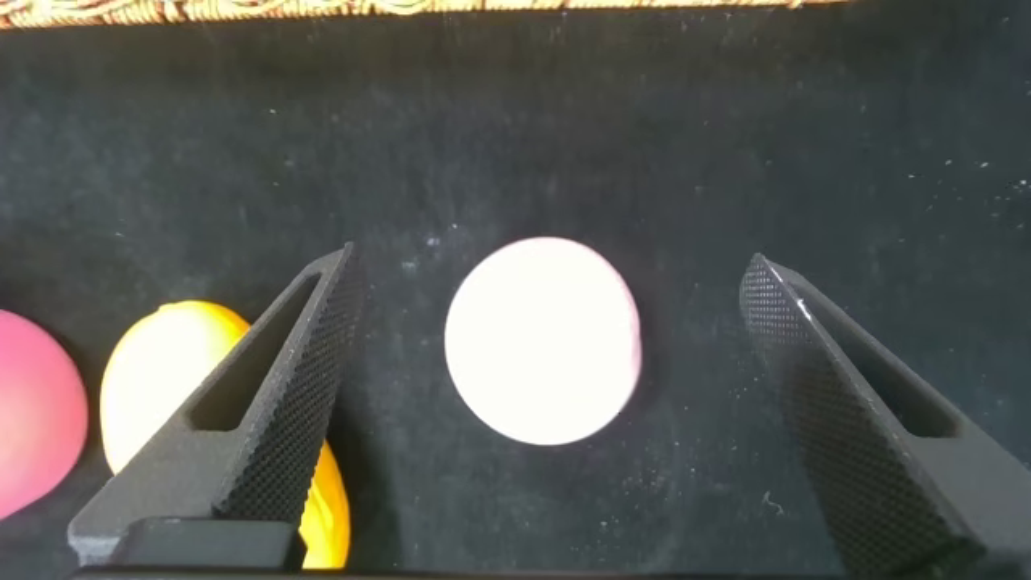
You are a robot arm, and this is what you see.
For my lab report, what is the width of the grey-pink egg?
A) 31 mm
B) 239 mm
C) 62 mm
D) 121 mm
C)

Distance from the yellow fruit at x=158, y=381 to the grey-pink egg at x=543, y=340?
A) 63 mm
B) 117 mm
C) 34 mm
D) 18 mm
B)

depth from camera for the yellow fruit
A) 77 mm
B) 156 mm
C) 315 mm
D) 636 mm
B)

